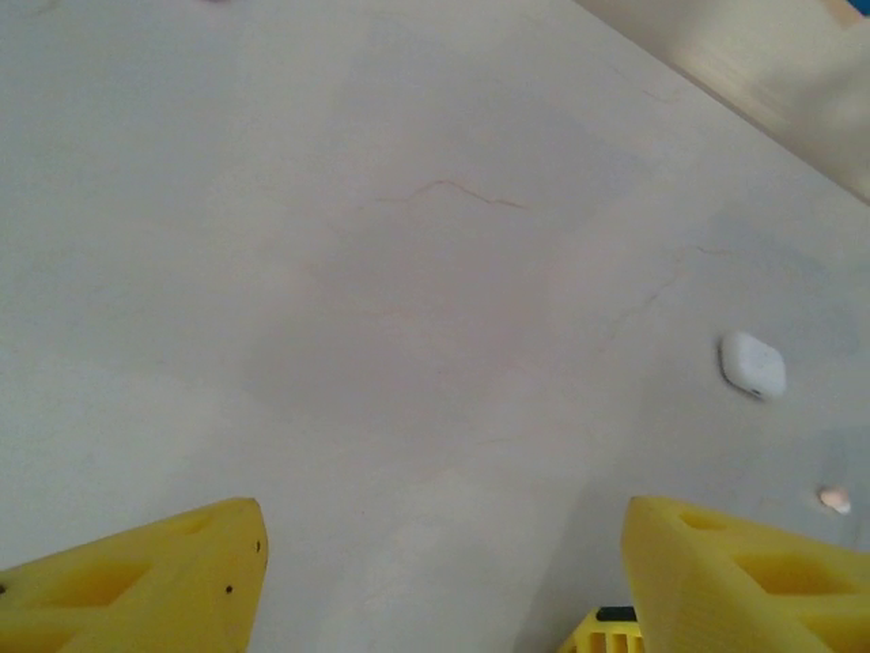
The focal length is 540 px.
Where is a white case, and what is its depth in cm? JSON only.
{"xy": [752, 365], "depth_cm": 40.3}
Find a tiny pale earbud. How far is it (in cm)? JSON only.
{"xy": [835, 499], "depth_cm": 41.5}
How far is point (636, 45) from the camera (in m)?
0.544
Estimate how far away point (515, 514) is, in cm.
28.3
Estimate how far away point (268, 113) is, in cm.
30.0
